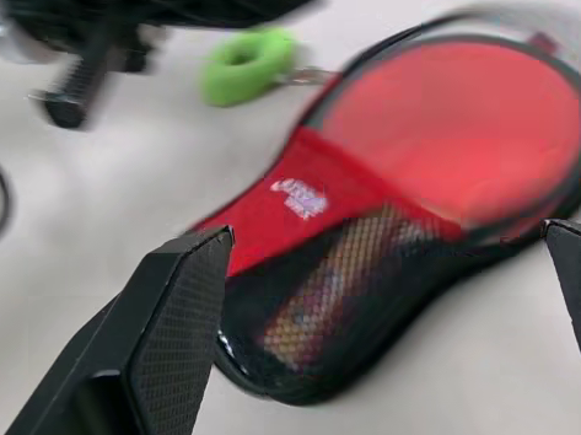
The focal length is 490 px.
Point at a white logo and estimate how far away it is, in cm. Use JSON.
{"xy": [299, 198], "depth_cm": 23.5}
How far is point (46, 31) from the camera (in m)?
0.194
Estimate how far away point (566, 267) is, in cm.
9.7
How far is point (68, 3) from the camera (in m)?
0.186
